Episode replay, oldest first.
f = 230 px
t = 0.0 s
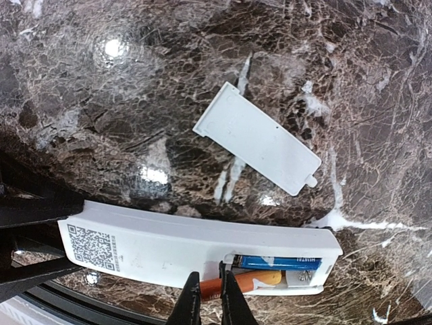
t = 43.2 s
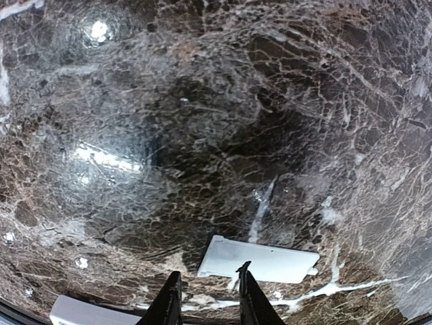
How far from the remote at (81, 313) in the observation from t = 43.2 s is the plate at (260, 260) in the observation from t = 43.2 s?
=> Around 11.6 cm
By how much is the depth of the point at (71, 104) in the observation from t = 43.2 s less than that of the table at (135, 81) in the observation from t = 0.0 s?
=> 2.5 cm
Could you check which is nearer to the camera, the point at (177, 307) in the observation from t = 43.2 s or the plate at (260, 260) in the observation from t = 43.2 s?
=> The point at (177, 307) in the observation from t = 43.2 s
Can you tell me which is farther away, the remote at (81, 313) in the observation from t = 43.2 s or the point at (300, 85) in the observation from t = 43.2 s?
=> The remote at (81, 313) in the observation from t = 43.2 s
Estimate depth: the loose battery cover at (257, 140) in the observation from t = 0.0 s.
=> Around 10.6 cm
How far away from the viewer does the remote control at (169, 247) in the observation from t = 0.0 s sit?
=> Around 10.0 cm
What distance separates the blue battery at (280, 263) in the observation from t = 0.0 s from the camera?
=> Around 10.0 cm
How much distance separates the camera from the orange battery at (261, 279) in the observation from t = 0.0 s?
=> Around 9.9 cm
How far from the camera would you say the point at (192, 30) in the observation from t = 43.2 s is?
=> Around 6.9 cm
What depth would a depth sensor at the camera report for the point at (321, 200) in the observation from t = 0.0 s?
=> Around 11.5 cm
